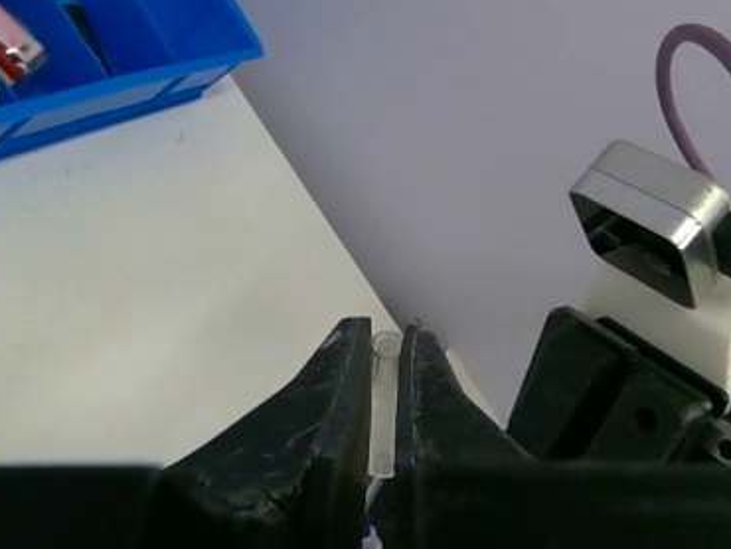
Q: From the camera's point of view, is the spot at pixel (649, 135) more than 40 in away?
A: Nope
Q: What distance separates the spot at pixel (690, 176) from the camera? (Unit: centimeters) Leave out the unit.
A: 21.4
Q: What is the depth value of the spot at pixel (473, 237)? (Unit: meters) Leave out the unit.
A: 0.807
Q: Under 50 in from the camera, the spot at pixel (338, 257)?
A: Yep
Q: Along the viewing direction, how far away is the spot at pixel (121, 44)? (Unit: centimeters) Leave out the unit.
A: 63.8
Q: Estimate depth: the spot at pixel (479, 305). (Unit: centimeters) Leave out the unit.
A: 83.6
